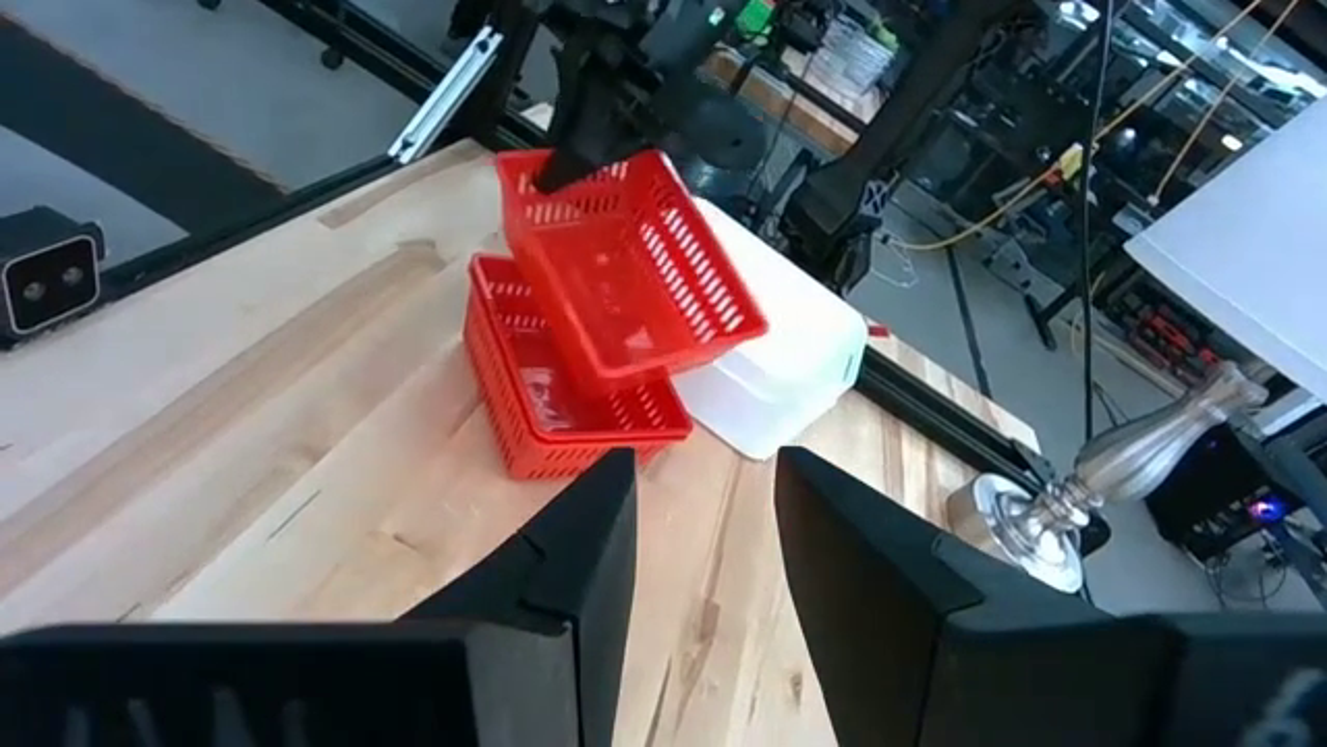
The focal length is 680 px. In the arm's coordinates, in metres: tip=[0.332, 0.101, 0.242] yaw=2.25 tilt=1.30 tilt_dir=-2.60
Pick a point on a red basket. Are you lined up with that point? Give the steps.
Red basket: at (631, 270)
Spot straight below the gripper: below the image
Error right in the image ≈ 0.038 m
Error up in the image ≈ 0.319 m
Image right, in the arm's axes = (cos(yaw), sin(yaw)) = (cos(2.25), sin(2.25)) = (-0.628, 0.778)
Image up, in the arm's axes = (-sin(yaw), cos(yaw)) = (-0.778, -0.628)
Move = error right * image right + error up * image up = 0.038 * (-0.628, 0.778) + 0.319 * (-0.778, -0.628) = (-0.272, -0.171) m
Target = tip + move = (0.332, 0.101) + (-0.272, -0.171) = (0.060, -0.070) m
Length of the move = sqrt((-0.272)^2 + (-0.171)^2) = 0.321 m
Lined up (within 0.02 m)? 0.321 >= 0.02, so no
